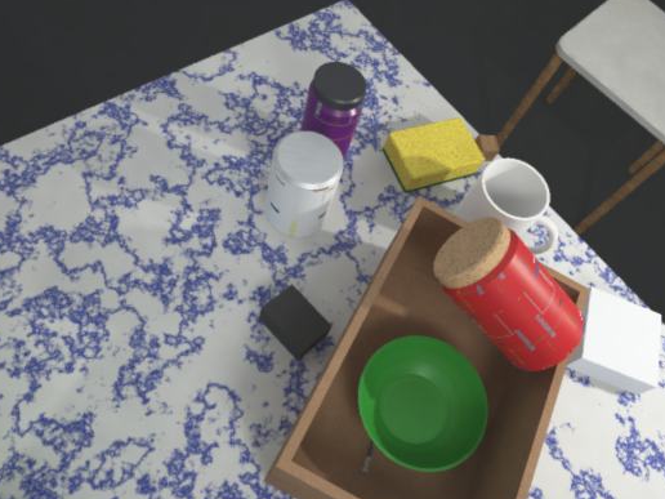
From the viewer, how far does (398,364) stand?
609 millimetres

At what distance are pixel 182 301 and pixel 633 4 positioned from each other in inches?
64.11

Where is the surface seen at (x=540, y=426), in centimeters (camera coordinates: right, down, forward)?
(18.7, 15.8, 49.6)

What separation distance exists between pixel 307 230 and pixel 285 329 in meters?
0.13

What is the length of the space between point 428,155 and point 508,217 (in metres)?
0.15

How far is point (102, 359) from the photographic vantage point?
1.870 ft

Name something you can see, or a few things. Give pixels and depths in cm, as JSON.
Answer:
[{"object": "bowl", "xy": [423, 404], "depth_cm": 60.2}, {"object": "jar", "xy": [335, 103], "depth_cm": 60.1}, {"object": "mug", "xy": [510, 196], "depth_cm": 70.8}]

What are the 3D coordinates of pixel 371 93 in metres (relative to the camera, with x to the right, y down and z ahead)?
(0.056, -0.216, 0.802)

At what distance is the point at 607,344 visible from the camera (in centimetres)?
64.4

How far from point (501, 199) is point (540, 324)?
0.26 meters

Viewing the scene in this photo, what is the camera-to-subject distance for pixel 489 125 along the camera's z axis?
6.385 ft

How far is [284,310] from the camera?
0.59 m

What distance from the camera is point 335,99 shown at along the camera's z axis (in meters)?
0.60

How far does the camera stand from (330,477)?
0.55 metres

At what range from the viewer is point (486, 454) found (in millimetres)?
576
